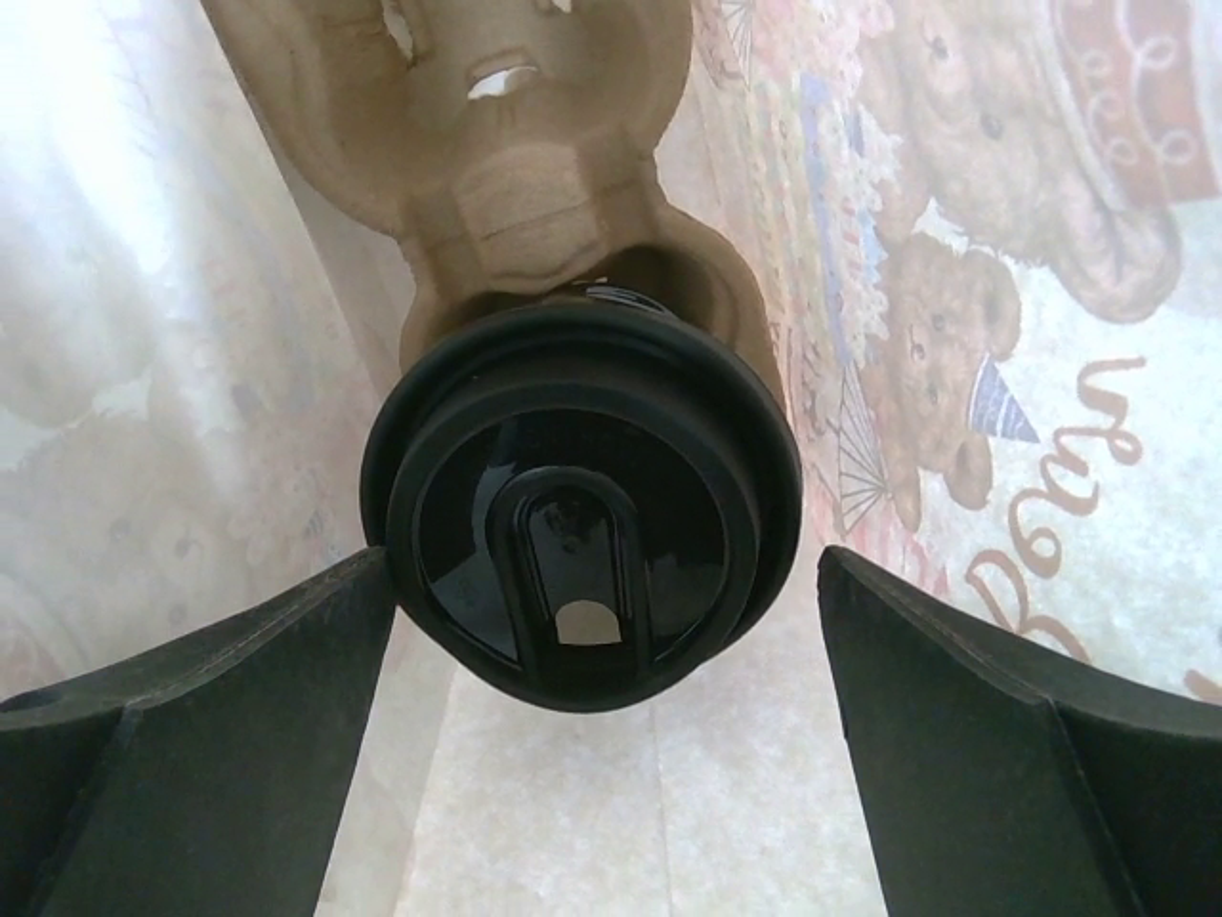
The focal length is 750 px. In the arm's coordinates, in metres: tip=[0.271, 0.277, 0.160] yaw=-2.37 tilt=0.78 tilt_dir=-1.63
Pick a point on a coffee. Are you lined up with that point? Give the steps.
Coffee: pixel (577, 505)
Where the gripper would land if lowered vertically: (604, 563)
Offset right in the image ~ -0.009 m
Offset up in the image ~ 0.018 m
Image right, in the arm's axes = (cos(yaw), sin(yaw)) = (cos(-2.37), sin(-2.37)) = (-0.717, -0.697)
Image up, in the arm's axes = (-sin(yaw), cos(yaw)) = (0.697, -0.717)
Move = offset right * image right + offset up * image up = -0.009 * (-0.717, -0.697) + 0.018 * (0.697, -0.717) = (0.019, -0.007) m
Goal = tip + move = (0.271, 0.277) + (0.019, -0.007) = (0.290, 0.270) m
Length of the move = sqrt(0.019**2 + (-0.007)**2) = 0.02025 m
Lined up (within 0.02 m)? 0.02025 >= 0.02, so no
